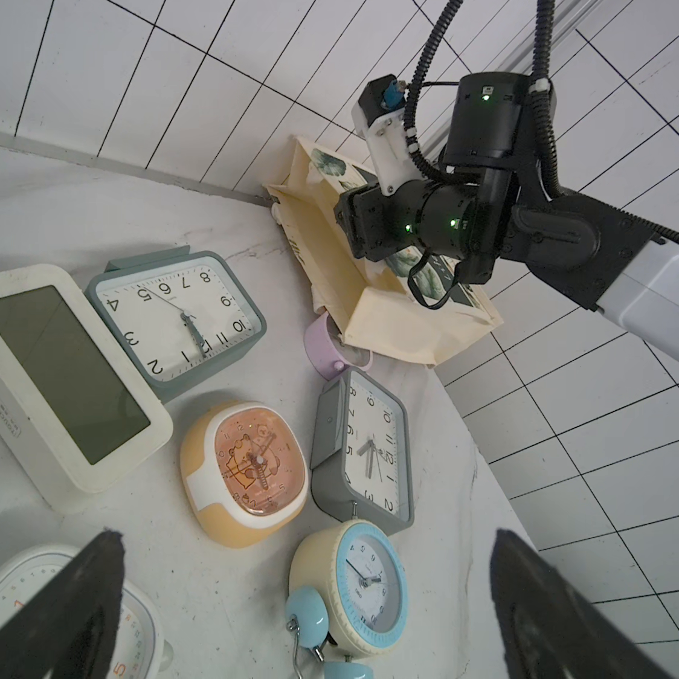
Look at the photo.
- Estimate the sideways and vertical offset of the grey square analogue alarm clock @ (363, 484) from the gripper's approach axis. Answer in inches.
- It's 2.5 in right and 8.5 in down in the gripper's frame.
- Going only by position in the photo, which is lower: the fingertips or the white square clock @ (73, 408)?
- In the photo, the fingertips appear lower than the white square clock @ (73, 408).
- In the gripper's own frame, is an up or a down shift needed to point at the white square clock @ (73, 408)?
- For pointing at the white square clock @ (73, 408), the required vertical shift in the gripper's frame is down.
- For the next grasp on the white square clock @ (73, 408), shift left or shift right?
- Left, that's it.
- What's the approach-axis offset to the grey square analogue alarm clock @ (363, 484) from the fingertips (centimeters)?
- That'd be 21.4 cm.
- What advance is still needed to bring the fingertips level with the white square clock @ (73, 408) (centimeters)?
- 12.6 cm or so.
